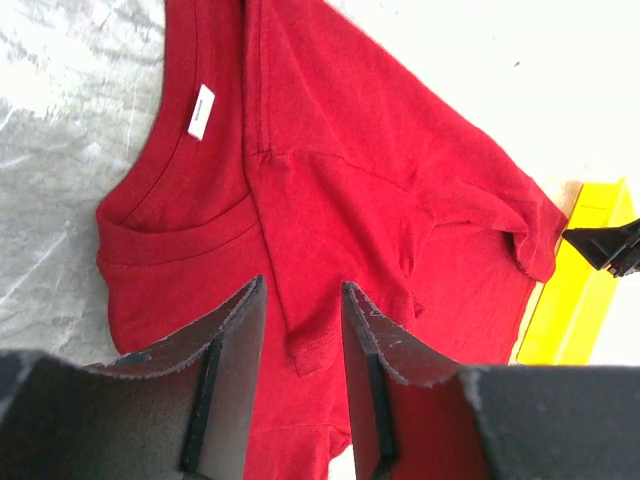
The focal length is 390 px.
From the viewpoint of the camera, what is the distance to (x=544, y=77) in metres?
0.503

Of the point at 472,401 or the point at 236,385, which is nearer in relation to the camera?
the point at 472,401

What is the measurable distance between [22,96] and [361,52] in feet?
0.691

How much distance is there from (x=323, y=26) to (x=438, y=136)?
0.540 ft

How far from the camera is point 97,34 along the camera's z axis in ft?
0.613

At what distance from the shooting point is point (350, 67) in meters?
0.280

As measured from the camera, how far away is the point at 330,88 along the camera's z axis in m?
0.274

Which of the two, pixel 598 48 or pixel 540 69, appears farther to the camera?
pixel 598 48

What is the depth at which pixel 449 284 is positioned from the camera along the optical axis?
1.527 ft

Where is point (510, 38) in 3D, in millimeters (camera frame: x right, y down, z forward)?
(213, -226, 429)

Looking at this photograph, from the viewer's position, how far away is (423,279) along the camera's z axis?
42.4 cm

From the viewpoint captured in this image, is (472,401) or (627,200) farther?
(627,200)

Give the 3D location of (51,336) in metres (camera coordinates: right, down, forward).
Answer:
(-0.142, 0.050, 0.205)

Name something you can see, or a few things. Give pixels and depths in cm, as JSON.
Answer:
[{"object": "folded sleeve", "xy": [331, 300], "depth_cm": 32.9}]

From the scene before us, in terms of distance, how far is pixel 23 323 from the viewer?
196mm

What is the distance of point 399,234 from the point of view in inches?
14.48

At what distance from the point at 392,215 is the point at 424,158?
0.065m

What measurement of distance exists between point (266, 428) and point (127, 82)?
0.892 feet
